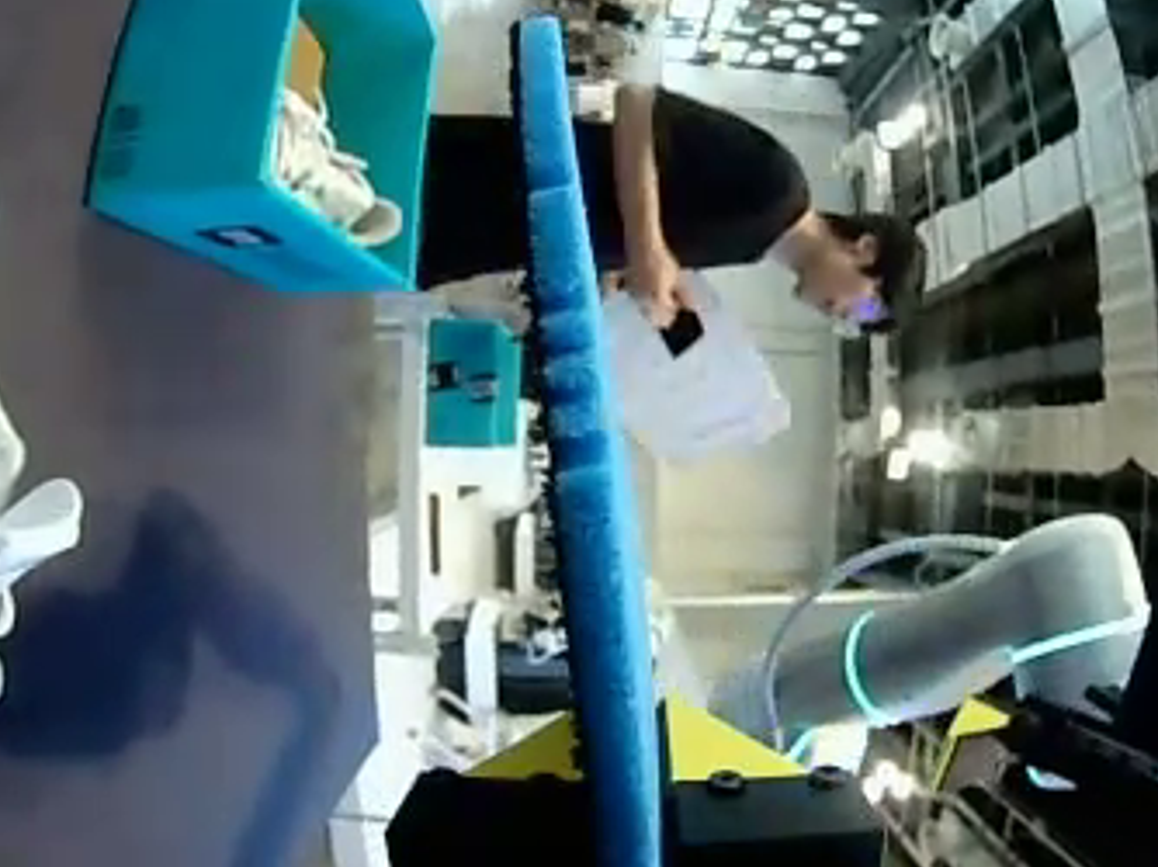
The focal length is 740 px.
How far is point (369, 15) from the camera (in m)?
0.65
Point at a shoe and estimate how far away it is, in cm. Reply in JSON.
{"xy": [317, 168], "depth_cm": 53.0}
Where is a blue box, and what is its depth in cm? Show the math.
Position in the image: (469, 352)
Edge pixels: (474, 320), (474, 445)
Span in the image = 445 - 320 = 125 px
Real span ~ 27.5 cm
Distance from the camera = focal length * real span / span in the image = 740 * 27.5 / 125 = 162.8 cm
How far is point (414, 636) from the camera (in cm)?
151.2
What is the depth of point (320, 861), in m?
2.31
